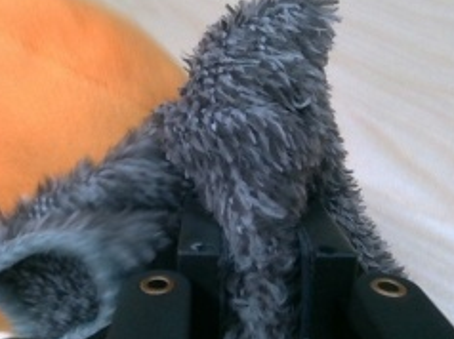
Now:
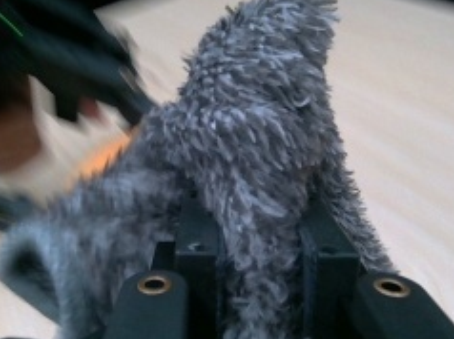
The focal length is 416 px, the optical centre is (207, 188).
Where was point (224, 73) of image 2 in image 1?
moved
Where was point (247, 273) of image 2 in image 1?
moved
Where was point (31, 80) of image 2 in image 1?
out of view
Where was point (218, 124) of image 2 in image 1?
moved
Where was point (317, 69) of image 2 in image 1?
on the gripper
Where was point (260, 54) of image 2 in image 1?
moved
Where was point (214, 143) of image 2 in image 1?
moved
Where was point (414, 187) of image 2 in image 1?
hidden
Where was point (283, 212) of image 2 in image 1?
moved
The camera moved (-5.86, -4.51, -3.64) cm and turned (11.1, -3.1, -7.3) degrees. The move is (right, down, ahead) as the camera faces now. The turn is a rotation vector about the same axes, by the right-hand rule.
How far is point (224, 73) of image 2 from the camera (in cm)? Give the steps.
In image 1: it moved, so can't triangulate
Depth ≈ 8.9 cm
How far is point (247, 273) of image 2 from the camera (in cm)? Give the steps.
In image 1: it moved, so can't triangulate
Depth ≈ 7.9 cm
